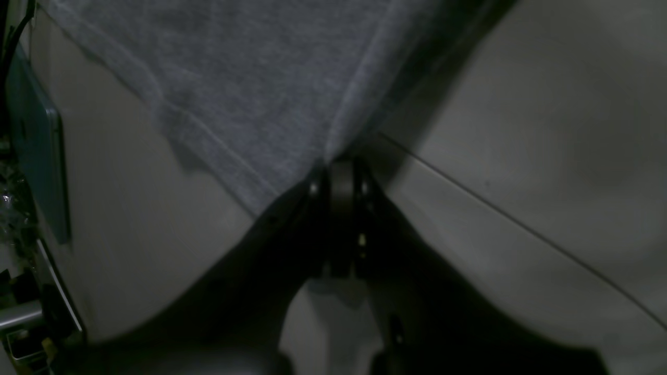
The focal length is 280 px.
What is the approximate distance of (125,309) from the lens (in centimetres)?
30.6

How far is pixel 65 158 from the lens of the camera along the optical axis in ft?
1.012

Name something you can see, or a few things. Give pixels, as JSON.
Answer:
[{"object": "tabletop", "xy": [521, 223]}, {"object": "T-shirt", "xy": [250, 77]}]
